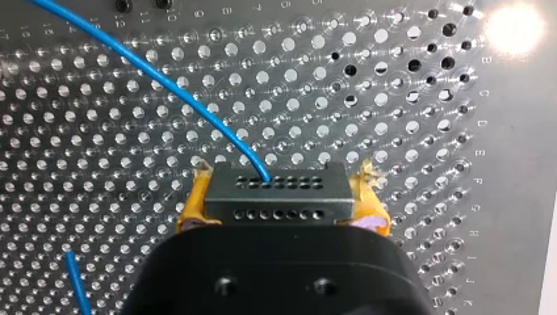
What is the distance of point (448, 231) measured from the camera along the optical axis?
0.289 metres

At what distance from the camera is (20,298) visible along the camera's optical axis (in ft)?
1.310

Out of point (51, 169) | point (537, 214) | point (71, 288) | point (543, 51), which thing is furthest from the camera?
point (71, 288)

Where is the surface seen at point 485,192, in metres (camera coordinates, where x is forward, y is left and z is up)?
(0.275, -0.145, -0.021)

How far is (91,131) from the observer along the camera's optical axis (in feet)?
1.046

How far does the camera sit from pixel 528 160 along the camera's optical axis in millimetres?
262

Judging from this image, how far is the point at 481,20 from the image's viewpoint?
0.240 metres

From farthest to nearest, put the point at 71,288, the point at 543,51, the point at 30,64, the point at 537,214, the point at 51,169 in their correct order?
the point at 71,288 > the point at 51,169 > the point at 30,64 > the point at 537,214 > the point at 543,51

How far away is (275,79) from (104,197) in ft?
0.604

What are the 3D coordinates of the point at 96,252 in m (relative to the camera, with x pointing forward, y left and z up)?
(0.359, 0.164, -0.082)

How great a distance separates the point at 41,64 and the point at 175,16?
0.120m

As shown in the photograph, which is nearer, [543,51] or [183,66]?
[543,51]

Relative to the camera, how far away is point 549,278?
287 mm

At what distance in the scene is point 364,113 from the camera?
27.5cm

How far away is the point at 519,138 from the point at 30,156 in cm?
37.9

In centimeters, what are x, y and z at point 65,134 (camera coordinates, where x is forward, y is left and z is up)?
(32.4, 17.4, 2.3)

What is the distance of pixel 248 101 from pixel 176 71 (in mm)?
57

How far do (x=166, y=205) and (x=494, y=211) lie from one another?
0.250 meters

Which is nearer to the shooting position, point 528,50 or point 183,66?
point 528,50

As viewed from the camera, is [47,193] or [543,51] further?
[47,193]

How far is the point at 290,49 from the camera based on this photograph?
0.880 ft

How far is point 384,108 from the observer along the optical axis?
0.882 feet

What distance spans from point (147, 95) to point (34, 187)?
14.5cm
